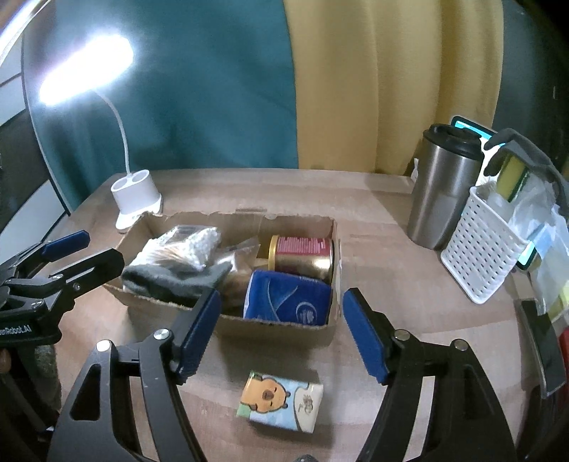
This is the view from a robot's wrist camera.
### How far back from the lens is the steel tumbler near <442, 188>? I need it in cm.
About 20.9 centimeters.

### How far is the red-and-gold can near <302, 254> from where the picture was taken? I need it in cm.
About 21.0 centimeters.

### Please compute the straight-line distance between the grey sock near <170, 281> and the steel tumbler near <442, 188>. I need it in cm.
About 30.6 centimeters.

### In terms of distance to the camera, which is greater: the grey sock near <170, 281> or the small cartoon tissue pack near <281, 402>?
The grey sock.

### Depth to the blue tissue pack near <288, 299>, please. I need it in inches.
About 7.4 inches.

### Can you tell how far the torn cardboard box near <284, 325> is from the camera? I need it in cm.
About 14.7 centimeters.

